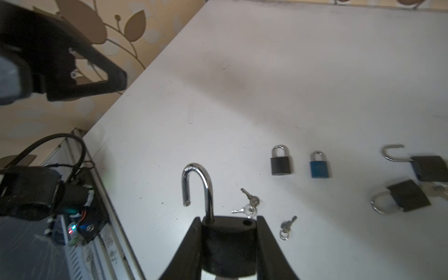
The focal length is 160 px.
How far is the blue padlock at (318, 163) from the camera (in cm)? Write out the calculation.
True size ≈ 4.5 cm
Opposite edges: (317, 150), (320, 178)
Apparent size = √((320 - 317)² + (178 - 150)²) = 28 px
Distance = focal length · true size / apparent size = 160 · 4.5 / 28 = 25.7 cm
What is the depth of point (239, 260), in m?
0.080
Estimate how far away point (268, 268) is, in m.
0.062
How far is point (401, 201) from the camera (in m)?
0.203
